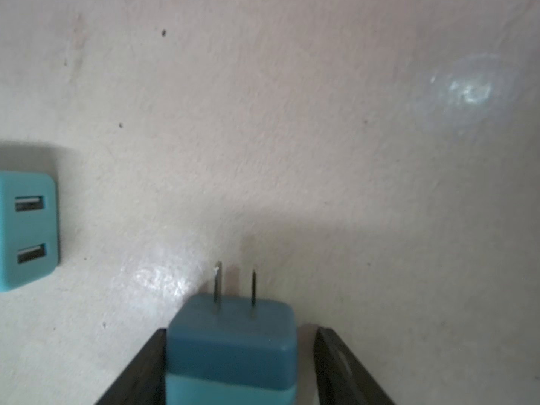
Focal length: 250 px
Q1. Please report the left/right offset of the blue plug seen at (231,349) from the gripper. Use mm. No need to be exact.
A1. The off-center distance of the blue plug seen at (231,349) from the gripper centerline is 4 millimeters left.

Q2. What's the depth of the blue plug seen at (231,349) in this frame in mm? No need to be exact.
A2. The range from the camera to the blue plug seen at (231,349) is 76 millimeters.

